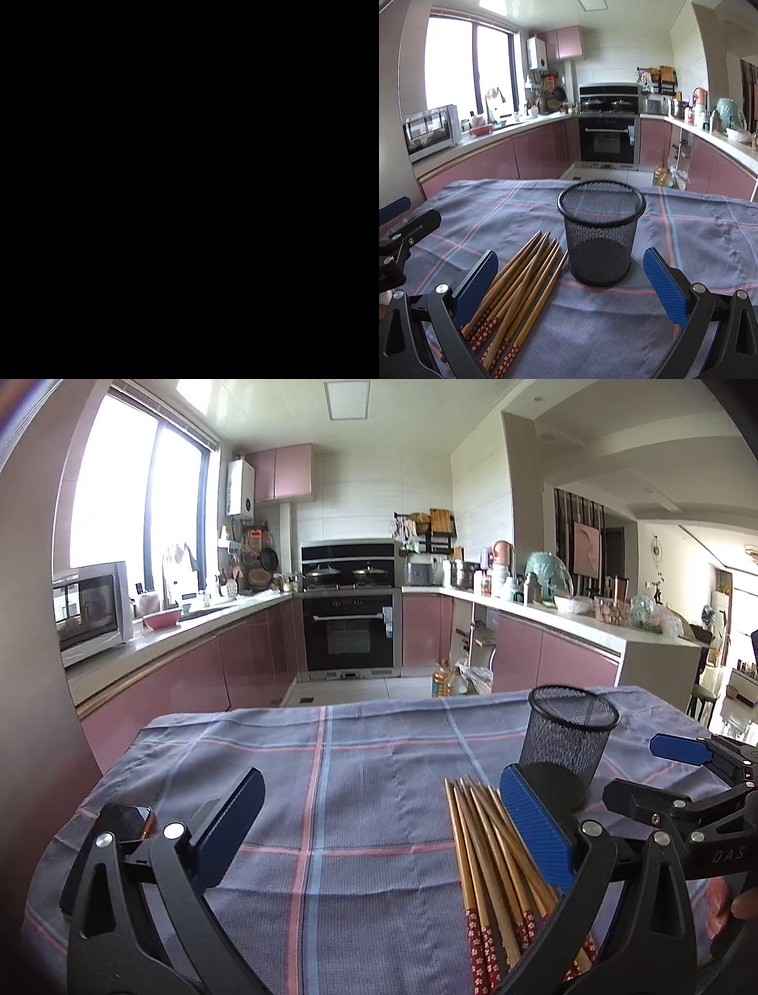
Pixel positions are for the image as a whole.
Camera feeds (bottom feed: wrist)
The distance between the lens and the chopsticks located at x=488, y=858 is 0.18 metres.
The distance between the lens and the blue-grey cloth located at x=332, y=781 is 0.28 metres.
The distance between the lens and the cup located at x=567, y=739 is 0.19 metres.
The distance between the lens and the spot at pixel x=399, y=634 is 2.47 metres.
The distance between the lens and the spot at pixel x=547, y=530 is 2.71 metres.
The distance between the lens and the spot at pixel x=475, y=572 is 1.96 metres.
